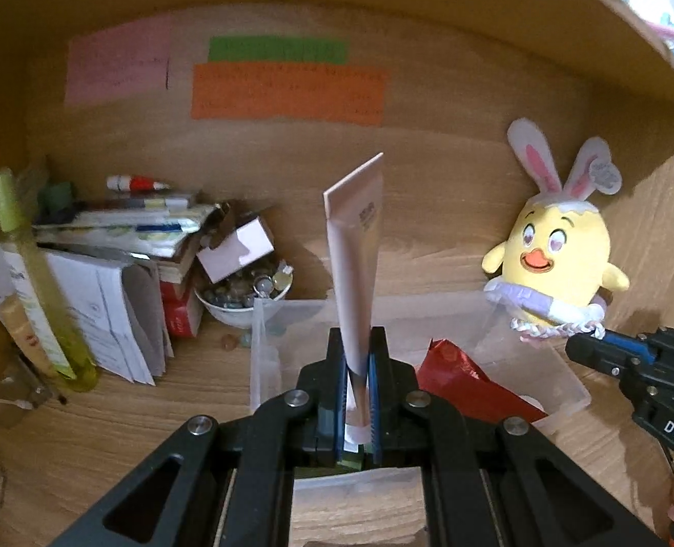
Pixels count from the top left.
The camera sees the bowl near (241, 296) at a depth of 11.7 inches.
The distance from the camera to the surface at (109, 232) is 8.6 inches.
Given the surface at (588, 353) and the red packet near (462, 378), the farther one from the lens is the red packet near (462, 378).
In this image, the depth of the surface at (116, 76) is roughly 9.1 inches.
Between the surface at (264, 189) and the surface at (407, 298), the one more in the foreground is the surface at (407, 298).
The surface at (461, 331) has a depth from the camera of 13.1 inches.
